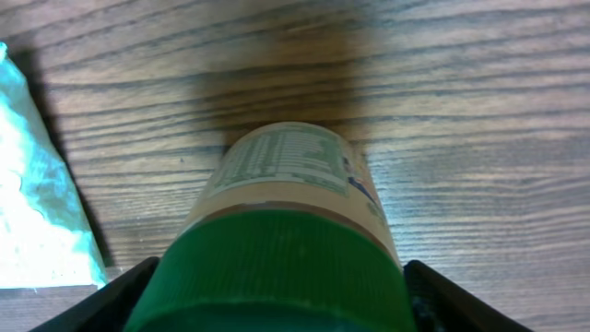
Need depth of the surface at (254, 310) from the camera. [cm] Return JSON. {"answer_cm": 5.4}
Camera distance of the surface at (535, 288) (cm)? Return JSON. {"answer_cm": 15.4}
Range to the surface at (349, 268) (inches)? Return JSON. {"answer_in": 2.5}
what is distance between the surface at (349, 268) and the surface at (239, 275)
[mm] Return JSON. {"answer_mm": 23}
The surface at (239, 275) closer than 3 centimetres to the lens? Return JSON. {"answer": false}
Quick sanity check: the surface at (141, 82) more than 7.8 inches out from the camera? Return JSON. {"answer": false}
